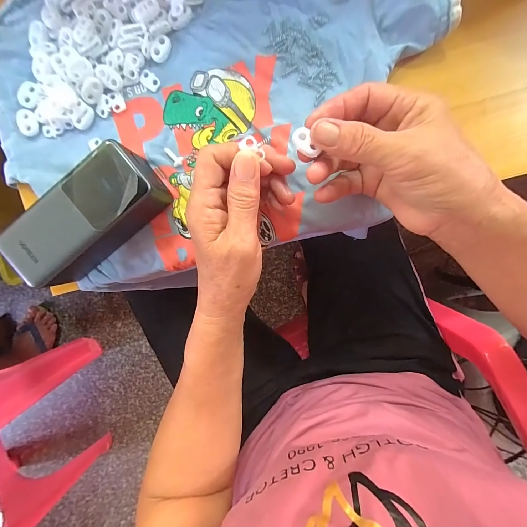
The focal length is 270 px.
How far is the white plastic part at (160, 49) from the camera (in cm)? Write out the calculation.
Endpoints: (160, 35), (160, 63)
Physical span ≈ 2.5 cm
Apparent span = 63 − 35 = 28 px
Distance = focal length × physical span ÷ apparent span = 270 × 2.5 ÷ 28 = 24.1 cm
